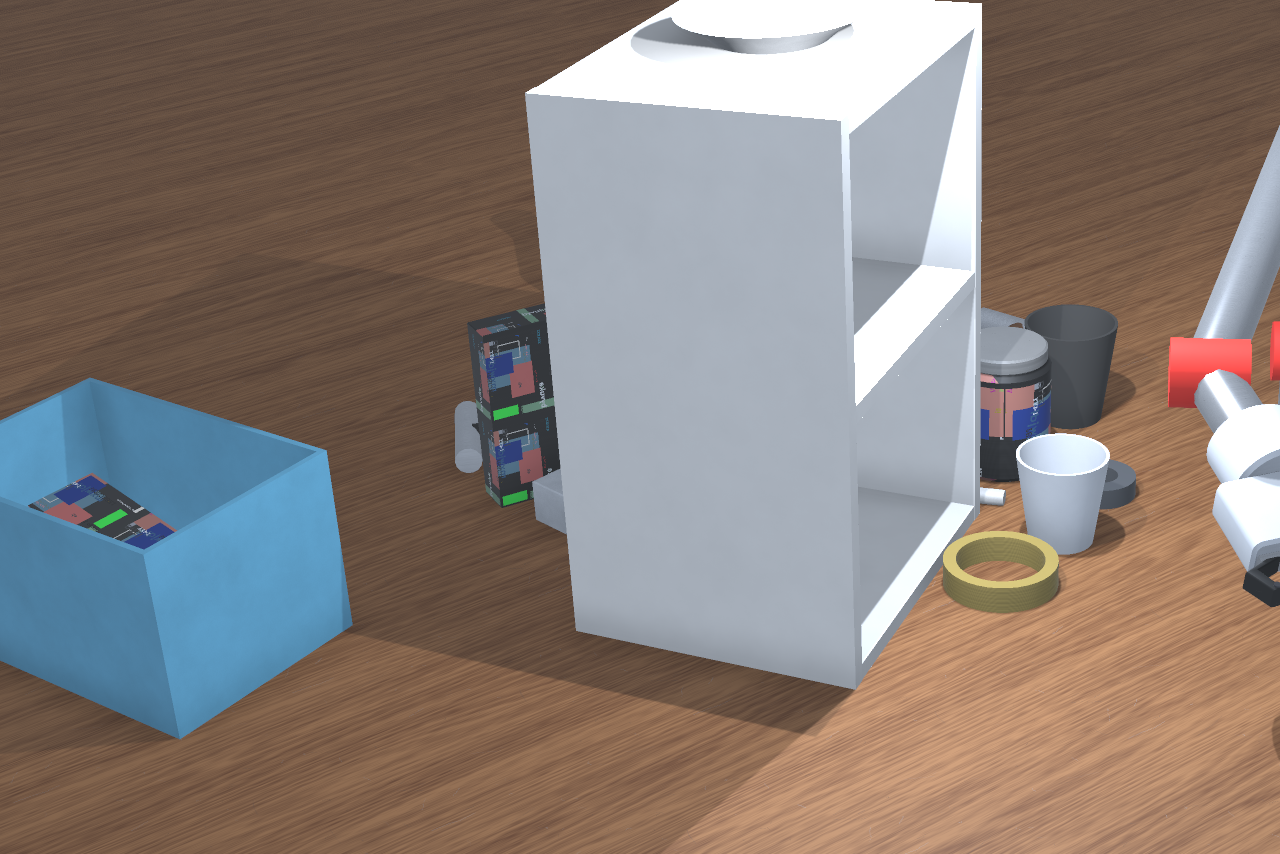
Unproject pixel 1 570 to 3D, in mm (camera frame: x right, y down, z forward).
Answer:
(-530, 119, 1743)

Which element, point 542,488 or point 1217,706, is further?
point 542,488

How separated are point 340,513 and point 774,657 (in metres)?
0.510

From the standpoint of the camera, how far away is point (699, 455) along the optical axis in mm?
1648

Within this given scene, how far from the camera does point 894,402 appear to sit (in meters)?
1.895

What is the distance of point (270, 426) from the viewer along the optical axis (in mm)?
2189

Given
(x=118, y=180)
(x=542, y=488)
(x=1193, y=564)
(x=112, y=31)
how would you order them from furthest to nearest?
(x=112, y=31) > (x=118, y=180) > (x=542, y=488) > (x=1193, y=564)

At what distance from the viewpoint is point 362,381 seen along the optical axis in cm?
227.5

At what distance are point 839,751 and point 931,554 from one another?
0.285 metres

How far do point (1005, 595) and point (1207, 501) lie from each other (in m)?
0.272

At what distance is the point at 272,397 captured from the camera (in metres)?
2.254

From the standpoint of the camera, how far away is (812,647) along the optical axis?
5.506 ft

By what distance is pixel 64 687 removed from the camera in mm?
1757

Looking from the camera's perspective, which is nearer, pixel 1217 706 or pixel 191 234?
pixel 1217 706

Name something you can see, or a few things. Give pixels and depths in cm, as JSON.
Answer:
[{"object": "plate", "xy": [768, 22], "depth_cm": 169.2}]

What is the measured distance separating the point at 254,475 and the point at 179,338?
25.79 inches

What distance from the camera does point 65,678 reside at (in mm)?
1750

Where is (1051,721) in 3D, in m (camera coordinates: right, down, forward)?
(0.317, 0.227, 1.620)
